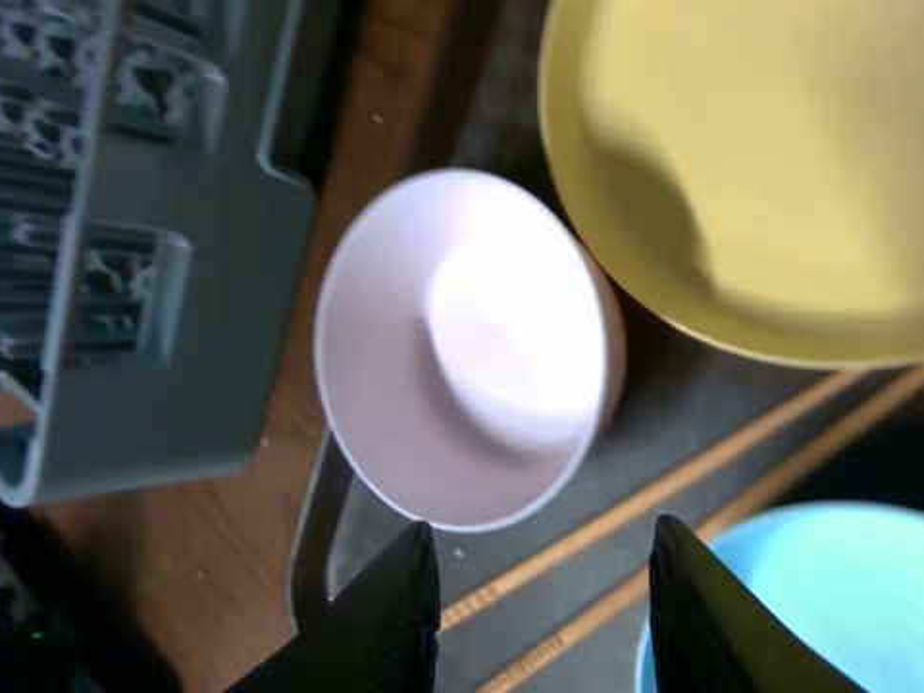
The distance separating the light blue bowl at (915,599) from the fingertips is 14.8 cm.
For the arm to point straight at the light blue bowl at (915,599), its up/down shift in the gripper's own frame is 7.3 cm down.
